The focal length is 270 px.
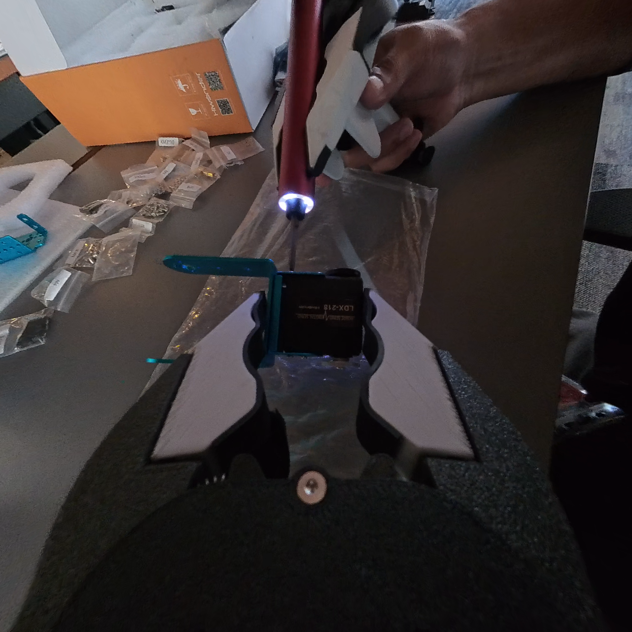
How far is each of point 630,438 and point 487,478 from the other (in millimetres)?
228

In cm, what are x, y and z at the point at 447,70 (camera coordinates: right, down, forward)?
(10.6, -19.7, 21.3)

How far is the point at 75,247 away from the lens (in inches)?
11.05

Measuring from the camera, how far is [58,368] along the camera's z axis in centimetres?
21.4

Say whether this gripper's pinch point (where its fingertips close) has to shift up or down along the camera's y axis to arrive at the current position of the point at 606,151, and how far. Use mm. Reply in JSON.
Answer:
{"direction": "up", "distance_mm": 735}

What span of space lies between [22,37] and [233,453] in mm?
508

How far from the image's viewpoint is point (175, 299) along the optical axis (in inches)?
8.97

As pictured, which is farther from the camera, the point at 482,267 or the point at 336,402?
the point at 482,267

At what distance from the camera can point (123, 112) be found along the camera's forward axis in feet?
1.118

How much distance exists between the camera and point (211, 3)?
399 millimetres

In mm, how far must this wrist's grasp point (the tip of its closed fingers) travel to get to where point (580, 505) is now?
241

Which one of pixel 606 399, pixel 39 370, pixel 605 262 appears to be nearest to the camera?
pixel 39 370

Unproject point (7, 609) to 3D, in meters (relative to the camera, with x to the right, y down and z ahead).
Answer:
(-0.166, 0.158, 0.142)

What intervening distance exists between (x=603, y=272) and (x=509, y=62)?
1.121 meters

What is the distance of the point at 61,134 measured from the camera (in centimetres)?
44.1

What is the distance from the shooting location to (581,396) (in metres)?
0.258

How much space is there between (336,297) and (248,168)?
0.249 metres

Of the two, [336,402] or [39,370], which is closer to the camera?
[336,402]

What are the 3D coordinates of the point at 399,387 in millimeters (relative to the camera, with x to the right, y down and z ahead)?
(24, 21, 78)

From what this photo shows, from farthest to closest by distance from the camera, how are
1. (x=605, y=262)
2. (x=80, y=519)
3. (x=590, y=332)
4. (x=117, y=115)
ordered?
(x=605, y=262)
(x=117, y=115)
(x=590, y=332)
(x=80, y=519)

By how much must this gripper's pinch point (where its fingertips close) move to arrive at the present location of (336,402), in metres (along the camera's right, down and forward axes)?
(0.013, 0.068, 0.013)

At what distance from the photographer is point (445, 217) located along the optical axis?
220 millimetres

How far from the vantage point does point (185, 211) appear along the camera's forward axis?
0.932 ft

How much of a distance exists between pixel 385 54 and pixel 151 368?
0.270 m

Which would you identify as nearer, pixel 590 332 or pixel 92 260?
pixel 92 260

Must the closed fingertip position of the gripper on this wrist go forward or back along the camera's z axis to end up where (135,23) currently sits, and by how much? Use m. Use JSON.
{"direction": "forward", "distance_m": 0.279}
